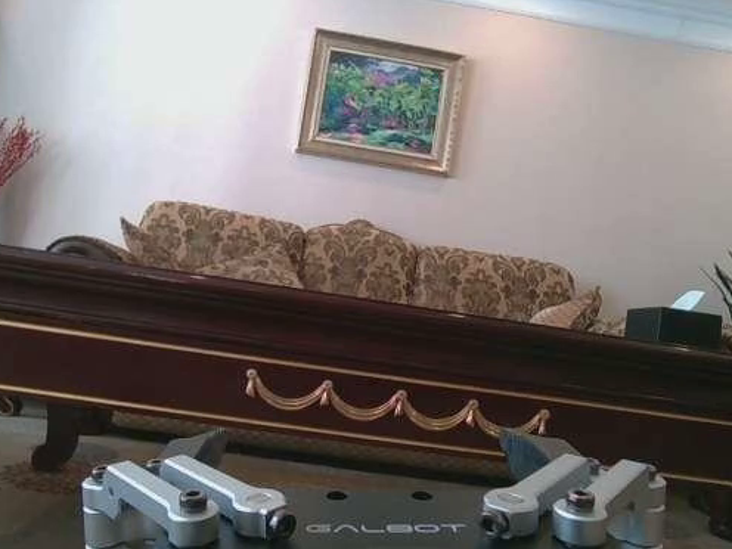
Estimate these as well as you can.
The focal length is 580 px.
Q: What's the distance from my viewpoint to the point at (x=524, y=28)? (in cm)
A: 318.0 cm.
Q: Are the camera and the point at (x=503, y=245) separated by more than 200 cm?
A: Yep.
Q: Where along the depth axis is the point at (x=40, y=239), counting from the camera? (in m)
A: 2.753 m.
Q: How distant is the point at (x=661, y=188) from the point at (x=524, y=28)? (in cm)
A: 111.9 cm.
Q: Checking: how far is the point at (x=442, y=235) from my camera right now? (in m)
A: 3.021 m.
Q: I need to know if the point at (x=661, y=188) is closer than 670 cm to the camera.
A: Yep.
